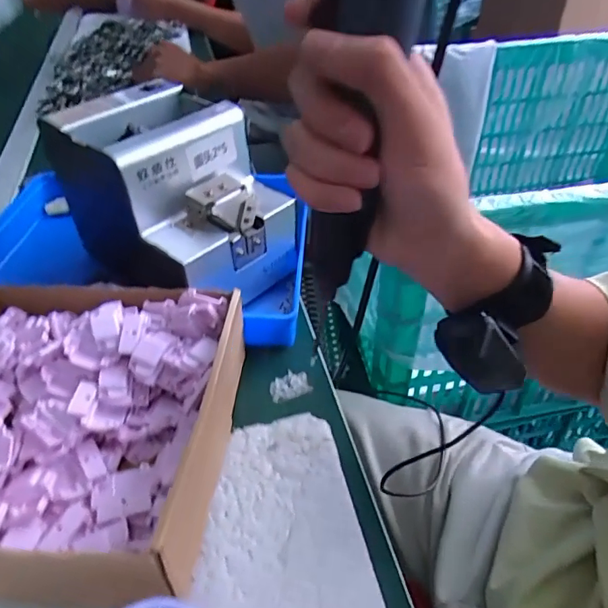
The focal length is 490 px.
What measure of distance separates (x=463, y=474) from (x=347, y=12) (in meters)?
0.410

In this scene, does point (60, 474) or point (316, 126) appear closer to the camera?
point (316, 126)

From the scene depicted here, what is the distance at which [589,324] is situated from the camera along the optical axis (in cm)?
31.8

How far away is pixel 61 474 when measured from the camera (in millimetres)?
296

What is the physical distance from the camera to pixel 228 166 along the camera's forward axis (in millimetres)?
426

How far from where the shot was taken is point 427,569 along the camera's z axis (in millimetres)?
456

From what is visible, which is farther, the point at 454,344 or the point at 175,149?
the point at 175,149

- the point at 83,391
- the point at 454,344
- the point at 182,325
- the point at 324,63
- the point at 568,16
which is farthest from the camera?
the point at 568,16

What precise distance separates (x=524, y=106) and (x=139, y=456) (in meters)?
0.903

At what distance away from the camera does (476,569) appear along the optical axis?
0.416m

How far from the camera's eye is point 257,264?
434mm

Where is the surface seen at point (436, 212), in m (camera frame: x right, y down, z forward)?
(0.060, -0.042, 0.222)

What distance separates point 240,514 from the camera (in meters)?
0.304

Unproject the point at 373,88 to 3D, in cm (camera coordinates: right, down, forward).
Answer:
(2.7, -8.4, 19.1)

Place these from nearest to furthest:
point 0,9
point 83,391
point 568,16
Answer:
point 83,391 < point 0,9 < point 568,16

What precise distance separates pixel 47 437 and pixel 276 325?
176 mm

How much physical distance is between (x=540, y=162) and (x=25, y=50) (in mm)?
1049

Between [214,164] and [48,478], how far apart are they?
265mm

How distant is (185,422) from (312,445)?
8.7 centimetres

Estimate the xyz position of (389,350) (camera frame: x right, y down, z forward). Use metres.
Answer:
(0.102, 0.056, 0.579)

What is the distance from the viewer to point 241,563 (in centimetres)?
28.2

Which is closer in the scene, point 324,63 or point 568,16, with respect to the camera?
point 324,63

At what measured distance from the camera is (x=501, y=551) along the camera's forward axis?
1.298 ft
